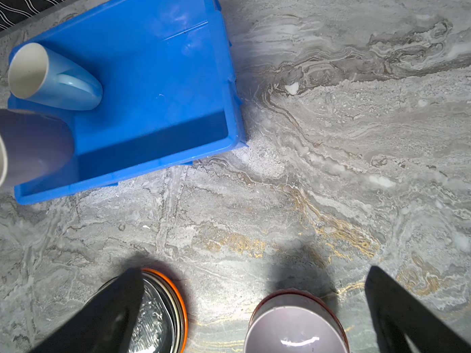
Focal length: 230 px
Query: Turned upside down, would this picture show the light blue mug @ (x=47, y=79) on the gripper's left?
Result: No
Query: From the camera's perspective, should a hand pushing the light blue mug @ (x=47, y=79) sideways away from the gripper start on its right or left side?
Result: Right
